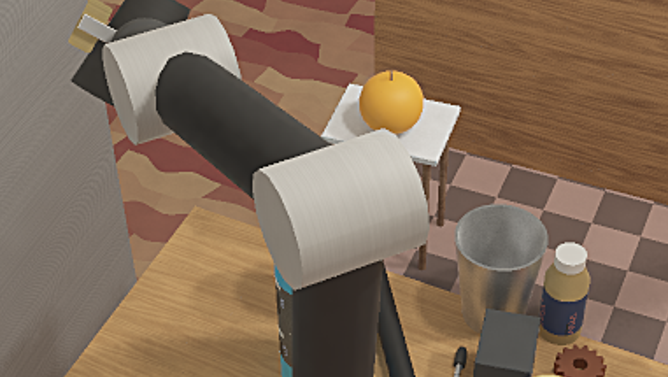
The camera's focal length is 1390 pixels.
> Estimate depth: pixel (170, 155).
2.62 metres
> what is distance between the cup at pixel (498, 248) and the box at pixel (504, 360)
0.16 metres
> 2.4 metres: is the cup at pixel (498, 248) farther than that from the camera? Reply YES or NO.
NO
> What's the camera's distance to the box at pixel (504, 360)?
1.30 metres
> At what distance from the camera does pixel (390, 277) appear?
1.47 metres
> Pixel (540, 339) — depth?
1.41 metres
